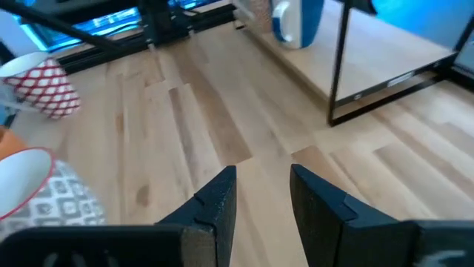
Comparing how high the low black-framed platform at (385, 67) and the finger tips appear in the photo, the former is higher.
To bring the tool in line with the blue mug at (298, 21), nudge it right.
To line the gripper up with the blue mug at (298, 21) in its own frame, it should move 0.073 m right and 0.088 m up.
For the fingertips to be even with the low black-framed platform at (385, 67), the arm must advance 0.249 m.
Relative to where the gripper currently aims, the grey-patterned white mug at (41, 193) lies 0.187 m left and 0.067 m down.
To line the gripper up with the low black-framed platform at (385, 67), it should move 0.190 m right and 0.026 m up.
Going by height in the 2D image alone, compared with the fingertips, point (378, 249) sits lower.
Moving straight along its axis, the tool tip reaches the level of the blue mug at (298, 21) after 0.299 m.
